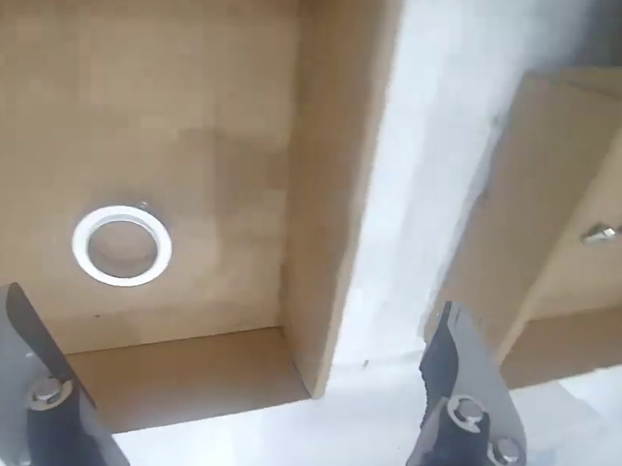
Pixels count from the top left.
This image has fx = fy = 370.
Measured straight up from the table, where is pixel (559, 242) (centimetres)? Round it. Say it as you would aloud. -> seven centimetres
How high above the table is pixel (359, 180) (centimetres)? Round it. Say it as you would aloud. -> seven centimetres
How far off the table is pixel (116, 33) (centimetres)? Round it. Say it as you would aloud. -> zero centimetres
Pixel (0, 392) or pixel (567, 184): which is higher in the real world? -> pixel (0, 392)
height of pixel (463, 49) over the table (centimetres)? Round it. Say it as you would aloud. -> zero centimetres
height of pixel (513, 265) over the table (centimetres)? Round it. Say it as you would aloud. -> five centimetres
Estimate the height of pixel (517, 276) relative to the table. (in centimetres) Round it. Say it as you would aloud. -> six centimetres
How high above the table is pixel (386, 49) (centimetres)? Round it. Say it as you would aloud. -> seven centimetres
